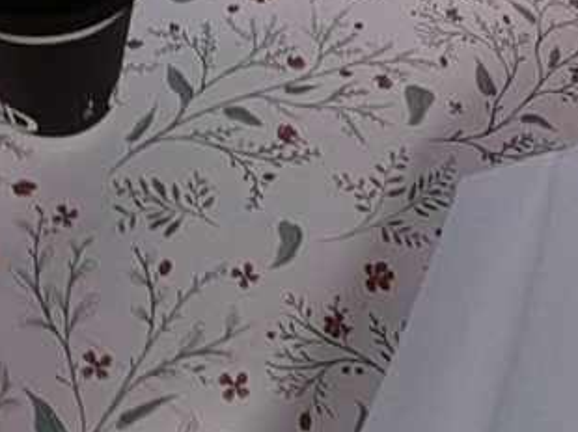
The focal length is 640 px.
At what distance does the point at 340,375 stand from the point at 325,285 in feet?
0.149

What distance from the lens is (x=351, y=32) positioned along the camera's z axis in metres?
0.397

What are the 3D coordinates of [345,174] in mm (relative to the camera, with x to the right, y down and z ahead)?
(31, -23, 346)

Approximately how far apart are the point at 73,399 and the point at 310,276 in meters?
0.128

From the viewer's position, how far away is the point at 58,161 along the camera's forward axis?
31.0 cm

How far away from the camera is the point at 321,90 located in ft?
1.210

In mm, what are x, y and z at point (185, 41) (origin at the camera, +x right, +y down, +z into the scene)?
(-62, -102, 363)

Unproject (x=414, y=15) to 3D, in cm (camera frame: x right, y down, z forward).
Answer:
(8.7, -13.8, 41.9)

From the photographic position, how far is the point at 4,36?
220 mm

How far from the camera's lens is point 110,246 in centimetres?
29.7

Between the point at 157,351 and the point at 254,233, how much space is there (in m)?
0.077

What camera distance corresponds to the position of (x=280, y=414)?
28.0cm

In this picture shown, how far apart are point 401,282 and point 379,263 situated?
0.050 ft

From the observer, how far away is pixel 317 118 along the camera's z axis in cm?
35.8

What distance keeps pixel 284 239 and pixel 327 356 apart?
0.063 m

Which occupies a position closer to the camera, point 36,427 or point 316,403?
point 36,427

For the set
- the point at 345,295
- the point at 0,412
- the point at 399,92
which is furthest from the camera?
the point at 399,92

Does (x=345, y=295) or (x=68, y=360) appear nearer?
(x=68, y=360)

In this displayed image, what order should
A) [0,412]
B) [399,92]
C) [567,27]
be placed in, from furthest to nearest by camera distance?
1. [567,27]
2. [399,92]
3. [0,412]

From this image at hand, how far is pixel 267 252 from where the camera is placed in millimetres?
315

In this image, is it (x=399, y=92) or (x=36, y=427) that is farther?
(x=399, y=92)

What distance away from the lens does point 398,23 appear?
1.349ft

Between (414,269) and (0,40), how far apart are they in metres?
0.228
